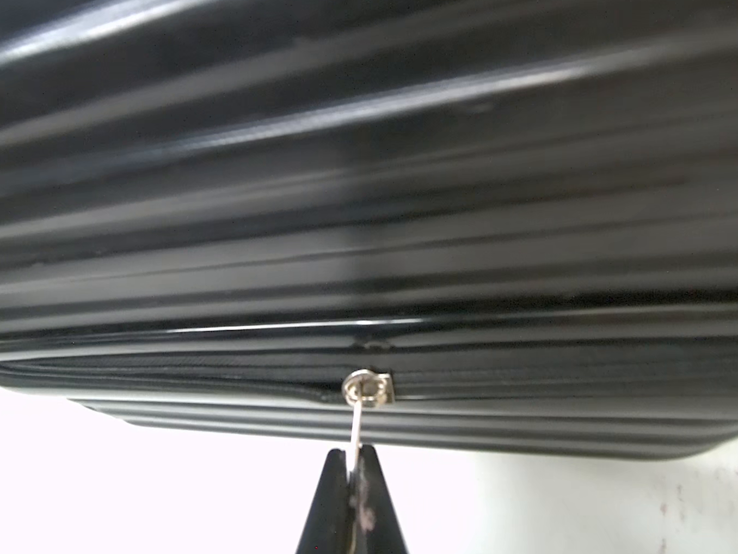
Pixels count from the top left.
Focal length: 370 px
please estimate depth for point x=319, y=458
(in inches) 7.8 in
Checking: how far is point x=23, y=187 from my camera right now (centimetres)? 6.8 cm
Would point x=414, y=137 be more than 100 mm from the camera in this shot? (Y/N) N
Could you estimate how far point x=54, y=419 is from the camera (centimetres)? 24.3 cm
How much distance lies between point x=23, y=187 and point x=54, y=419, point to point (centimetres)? 25.7 cm
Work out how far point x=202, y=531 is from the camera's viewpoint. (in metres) 0.188 m
